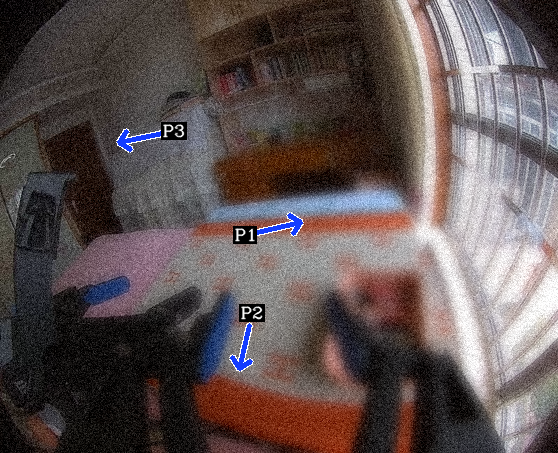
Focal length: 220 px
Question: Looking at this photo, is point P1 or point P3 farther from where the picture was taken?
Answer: point P3

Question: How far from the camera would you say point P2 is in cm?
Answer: 28

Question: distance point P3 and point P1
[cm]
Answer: 295

